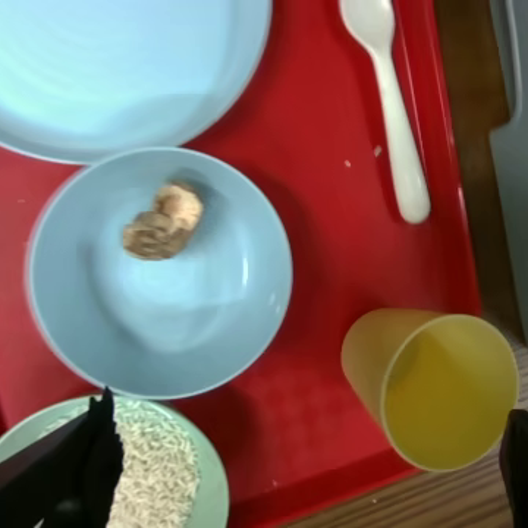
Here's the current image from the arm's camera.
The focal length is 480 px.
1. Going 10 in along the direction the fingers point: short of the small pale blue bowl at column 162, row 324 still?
nope
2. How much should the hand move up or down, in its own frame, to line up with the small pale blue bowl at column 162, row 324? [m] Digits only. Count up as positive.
-0.072
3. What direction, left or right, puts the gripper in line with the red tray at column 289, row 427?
left
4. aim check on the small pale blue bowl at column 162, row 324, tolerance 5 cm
nope
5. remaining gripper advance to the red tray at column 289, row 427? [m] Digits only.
0.149
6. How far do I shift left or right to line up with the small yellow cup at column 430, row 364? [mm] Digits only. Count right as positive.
70
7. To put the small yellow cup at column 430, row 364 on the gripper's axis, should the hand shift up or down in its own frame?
down
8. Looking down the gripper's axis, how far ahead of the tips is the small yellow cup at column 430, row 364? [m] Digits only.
0.153
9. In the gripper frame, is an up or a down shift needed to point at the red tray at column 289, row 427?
down
